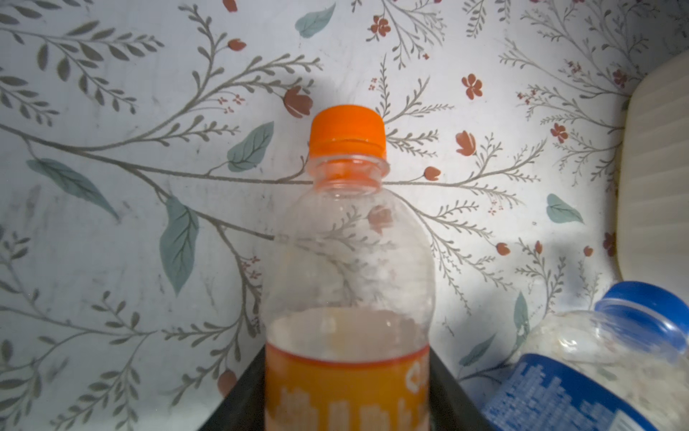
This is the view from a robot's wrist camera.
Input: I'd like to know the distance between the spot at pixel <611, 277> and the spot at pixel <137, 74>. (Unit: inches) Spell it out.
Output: twelve inches
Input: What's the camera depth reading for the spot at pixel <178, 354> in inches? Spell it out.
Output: four inches
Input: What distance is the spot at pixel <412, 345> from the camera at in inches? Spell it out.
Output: three inches
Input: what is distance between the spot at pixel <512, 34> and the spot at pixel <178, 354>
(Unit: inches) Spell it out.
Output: eleven inches
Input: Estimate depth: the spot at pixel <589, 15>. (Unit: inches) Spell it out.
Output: eight inches
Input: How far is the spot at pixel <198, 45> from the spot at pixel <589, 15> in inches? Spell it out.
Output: twelve inches
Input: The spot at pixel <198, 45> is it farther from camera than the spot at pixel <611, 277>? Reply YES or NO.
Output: NO
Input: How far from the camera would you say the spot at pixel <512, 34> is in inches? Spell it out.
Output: seven inches
